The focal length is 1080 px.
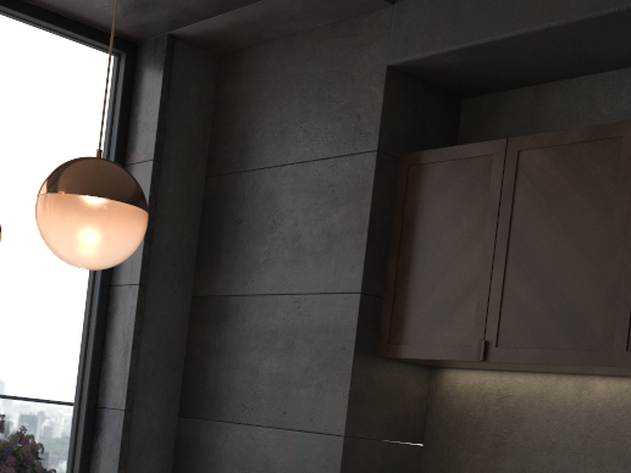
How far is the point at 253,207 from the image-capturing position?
16.9ft

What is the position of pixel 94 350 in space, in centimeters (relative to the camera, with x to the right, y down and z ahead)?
(-108, 55, 525)

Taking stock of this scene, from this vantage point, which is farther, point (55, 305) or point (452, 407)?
point (55, 305)

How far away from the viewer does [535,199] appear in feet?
13.5

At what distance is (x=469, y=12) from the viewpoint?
4.38 metres

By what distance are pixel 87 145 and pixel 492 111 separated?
1.94 metres

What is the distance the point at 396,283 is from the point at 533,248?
70cm

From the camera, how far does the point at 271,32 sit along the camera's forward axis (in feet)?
17.0

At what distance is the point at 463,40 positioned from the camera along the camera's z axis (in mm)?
4374

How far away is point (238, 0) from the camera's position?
486 centimetres

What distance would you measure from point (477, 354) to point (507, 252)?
1.31 feet

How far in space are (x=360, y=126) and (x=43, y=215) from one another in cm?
258

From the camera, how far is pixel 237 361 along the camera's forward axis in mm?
5019

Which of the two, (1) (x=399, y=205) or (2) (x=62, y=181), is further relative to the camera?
(1) (x=399, y=205)

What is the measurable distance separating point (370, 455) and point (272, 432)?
1.61 feet

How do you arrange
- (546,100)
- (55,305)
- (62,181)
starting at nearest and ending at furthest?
(62,181)
(546,100)
(55,305)

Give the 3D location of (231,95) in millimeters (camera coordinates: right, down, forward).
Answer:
(-411, -674, 5455)

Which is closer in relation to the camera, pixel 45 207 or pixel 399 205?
pixel 45 207

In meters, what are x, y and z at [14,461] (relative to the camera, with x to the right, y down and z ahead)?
(-0.69, 0.51, 2.42)

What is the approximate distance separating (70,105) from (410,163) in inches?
68.2

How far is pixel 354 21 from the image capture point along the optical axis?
4.88 meters

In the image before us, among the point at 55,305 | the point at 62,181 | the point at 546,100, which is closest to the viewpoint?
the point at 62,181

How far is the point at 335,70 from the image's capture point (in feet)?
16.1
